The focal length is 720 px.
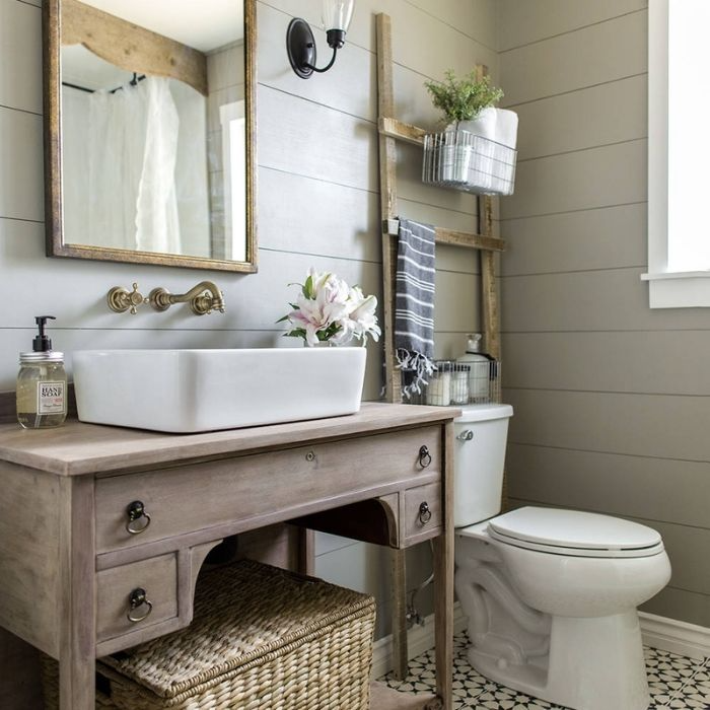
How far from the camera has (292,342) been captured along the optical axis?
189 cm

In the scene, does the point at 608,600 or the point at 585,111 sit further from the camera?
the point at 585,111

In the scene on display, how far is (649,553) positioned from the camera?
186 cm

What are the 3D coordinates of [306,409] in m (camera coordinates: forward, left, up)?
(1.39, 0.09, -0.11)

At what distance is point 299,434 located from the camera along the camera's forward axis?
1.26 m

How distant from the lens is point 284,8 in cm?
185

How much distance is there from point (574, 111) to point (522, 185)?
0.30 metres

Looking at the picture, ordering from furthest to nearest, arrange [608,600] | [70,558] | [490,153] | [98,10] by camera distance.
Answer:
1. [490,153]
2. [608,600]
3. [98,10]
4. [70,558]

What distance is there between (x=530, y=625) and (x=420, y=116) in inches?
62.6

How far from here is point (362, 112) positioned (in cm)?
209

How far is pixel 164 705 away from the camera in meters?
1.12

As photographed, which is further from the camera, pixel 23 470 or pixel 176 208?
pixel 176 208

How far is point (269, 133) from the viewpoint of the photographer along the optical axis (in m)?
1.81

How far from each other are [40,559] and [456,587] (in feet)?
5.04

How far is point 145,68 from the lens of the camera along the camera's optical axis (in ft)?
5.07

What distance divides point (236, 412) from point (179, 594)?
0.31 m

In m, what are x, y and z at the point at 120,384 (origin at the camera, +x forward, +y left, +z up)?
(1.26, 0.41, -0.05)

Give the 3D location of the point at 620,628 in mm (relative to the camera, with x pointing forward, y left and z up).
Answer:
(1928, -712, -734)

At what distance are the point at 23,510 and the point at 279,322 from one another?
842mm

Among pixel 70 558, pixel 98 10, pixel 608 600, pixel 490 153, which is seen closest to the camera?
pixel 70 558

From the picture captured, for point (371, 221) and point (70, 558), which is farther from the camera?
point (371, 221)

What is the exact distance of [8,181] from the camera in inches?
52.3

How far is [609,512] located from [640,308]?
2.26 ft
